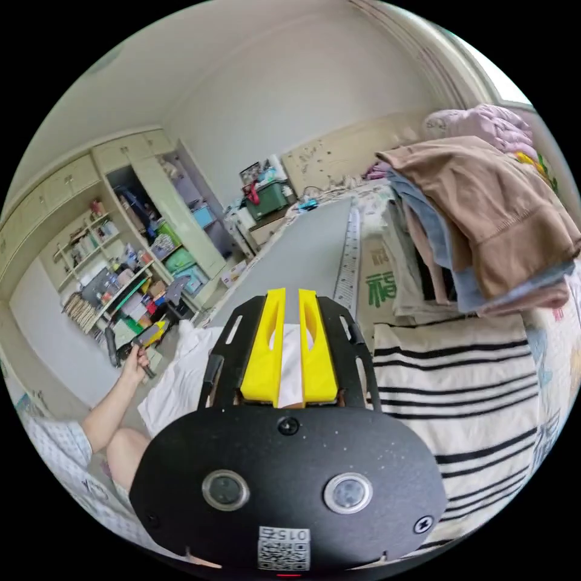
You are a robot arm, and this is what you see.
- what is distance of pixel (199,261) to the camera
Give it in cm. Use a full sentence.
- The depth of pixel (199,261) is 268.4 cm.
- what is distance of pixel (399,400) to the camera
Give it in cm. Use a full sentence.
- The depth of pixel (399,400) is 17.9 cm.
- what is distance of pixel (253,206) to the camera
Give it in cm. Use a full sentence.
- The depth of pixel (253,206) is 233.0 cm.
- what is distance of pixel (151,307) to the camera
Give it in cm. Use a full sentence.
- The depth of pixel (151,307) is 219.8 cm.
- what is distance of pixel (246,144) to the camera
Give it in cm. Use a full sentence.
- The depth of pixel (246,144) is 202.4 cm.
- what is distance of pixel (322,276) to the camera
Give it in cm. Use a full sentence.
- The depth of pixel (322,276) is 53.0 cm.
